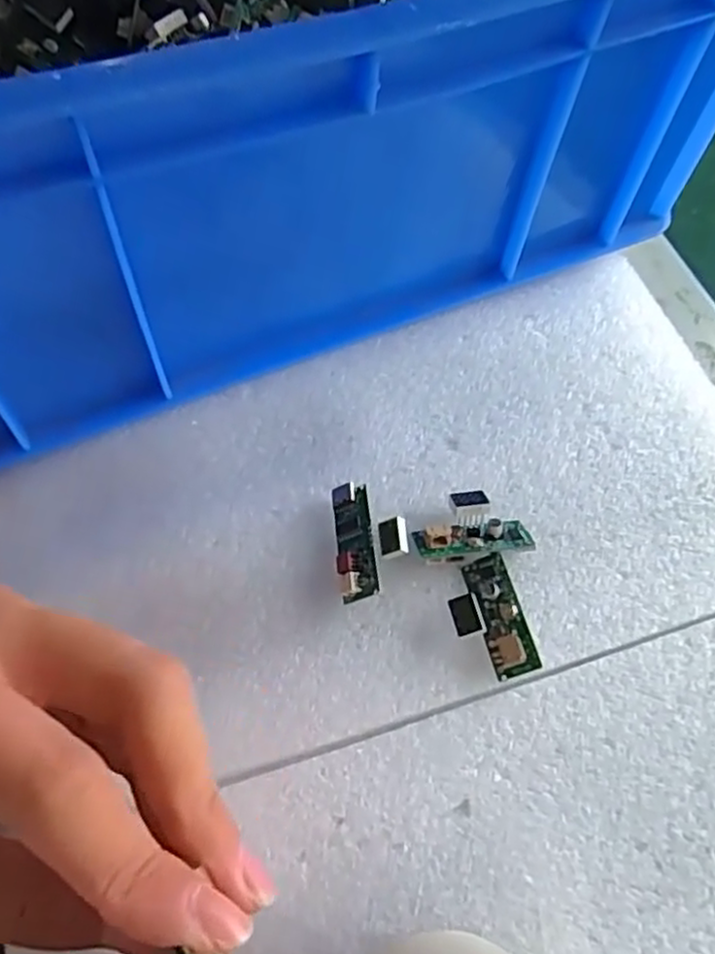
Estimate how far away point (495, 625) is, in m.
0.213
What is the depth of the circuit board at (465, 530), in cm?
23.4
